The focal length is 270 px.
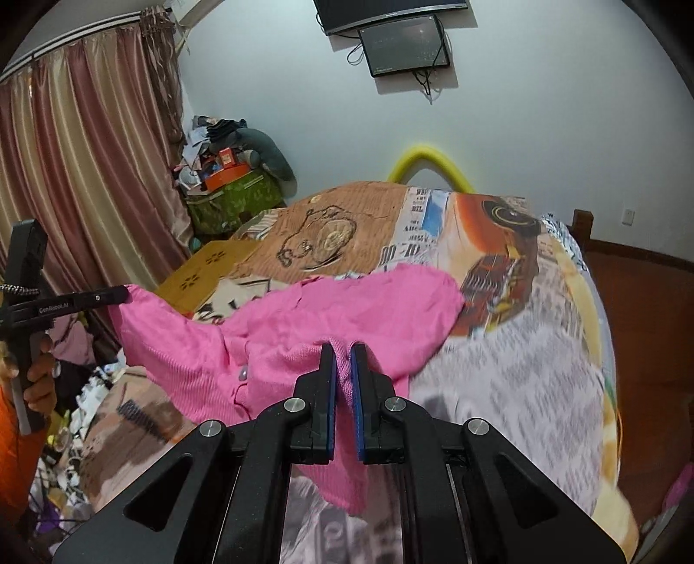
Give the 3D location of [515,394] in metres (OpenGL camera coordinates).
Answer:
(0.171, -0.102, -0.203)

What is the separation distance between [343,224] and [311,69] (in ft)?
3.860

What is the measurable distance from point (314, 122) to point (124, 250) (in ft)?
4.679

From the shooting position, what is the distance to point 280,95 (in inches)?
51.74

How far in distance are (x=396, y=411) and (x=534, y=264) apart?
0.470 meters

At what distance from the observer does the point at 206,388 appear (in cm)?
15.6

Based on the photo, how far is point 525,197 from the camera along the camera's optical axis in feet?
3.598

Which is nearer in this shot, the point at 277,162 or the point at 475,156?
the point at 475,156

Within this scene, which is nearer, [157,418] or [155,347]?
[155,347]

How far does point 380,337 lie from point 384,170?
4.360 feet

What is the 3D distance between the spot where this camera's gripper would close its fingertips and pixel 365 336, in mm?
183

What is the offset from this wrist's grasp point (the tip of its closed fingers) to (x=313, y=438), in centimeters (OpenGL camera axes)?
(-0.8, -0.7, 6.1)

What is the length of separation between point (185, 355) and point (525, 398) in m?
0.295

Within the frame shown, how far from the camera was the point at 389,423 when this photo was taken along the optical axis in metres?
0.074

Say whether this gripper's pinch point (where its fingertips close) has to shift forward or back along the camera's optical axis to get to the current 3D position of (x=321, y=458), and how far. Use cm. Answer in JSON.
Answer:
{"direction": "back", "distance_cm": 6.4}

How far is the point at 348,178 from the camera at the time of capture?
1.534m

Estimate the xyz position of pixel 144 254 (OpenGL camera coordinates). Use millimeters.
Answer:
(-1272, 222, -1414)

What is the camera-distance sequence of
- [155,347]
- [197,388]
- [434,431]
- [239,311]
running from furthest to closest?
[239,311] > [155,347] > [197,388] > [434,431]

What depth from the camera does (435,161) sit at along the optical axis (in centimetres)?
121.3

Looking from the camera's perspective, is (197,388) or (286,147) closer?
(197,388)

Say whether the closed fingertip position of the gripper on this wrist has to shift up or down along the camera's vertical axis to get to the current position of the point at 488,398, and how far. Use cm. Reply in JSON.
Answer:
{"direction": "down", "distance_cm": 7.0}

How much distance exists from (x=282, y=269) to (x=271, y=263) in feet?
0.130

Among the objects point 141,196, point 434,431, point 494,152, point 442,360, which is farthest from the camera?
point 141,196

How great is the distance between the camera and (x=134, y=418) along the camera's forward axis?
294mm

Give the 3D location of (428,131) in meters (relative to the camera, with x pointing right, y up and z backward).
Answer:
(0.454, 0.793, -1.144)

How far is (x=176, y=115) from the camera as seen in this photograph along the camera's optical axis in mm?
1498

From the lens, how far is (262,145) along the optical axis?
1461 mm
